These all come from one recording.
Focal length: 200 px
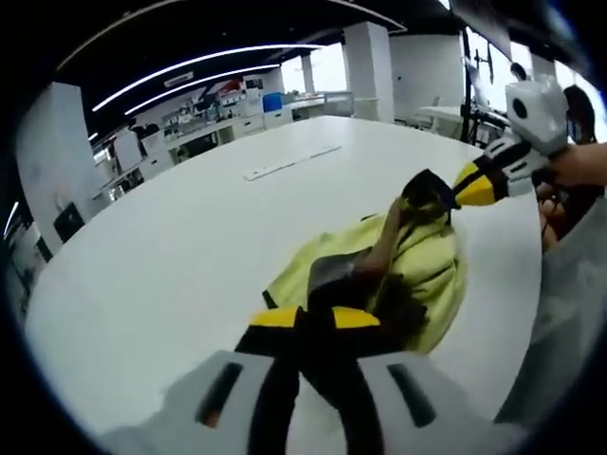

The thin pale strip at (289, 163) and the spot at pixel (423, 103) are 514.9 cm apart.
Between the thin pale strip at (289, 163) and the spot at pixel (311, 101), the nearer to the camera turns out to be the thin pale strip at (289, 163).
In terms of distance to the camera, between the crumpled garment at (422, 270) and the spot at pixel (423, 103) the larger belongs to the spot at pixel (423, 103).
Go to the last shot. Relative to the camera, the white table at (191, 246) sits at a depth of 28.6 cm.
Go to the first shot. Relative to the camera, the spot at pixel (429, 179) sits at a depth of 16.6 cm.
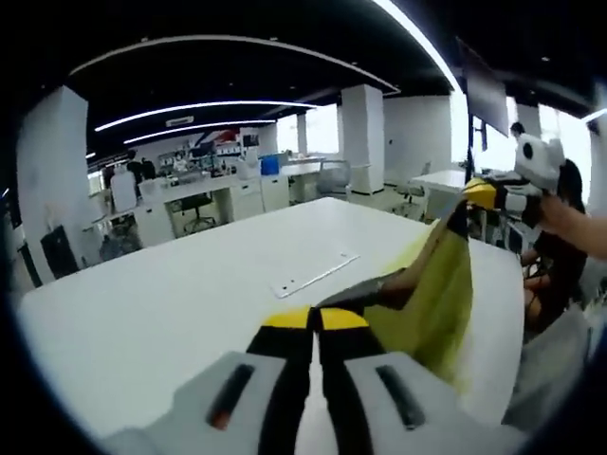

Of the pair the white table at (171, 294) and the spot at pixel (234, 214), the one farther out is the spot at pixel (234, 214).
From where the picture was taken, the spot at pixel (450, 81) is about 263.2 cm away.
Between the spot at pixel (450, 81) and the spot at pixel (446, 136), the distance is 145.0 cm.
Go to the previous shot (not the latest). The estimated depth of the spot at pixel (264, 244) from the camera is 27.4 cm.
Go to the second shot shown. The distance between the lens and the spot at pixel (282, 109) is 613.2 cm.
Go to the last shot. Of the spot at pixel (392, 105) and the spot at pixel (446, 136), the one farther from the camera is the spot at pixel (392, 105).
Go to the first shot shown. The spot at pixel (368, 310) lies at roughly 12.5 cm from the camera.
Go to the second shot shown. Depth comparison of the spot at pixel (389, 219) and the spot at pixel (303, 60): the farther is the spot at pixel (303, 60).
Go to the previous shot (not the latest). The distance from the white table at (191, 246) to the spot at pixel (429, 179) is 34.5 cm.
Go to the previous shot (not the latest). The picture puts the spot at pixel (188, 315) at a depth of 18.6 cm.
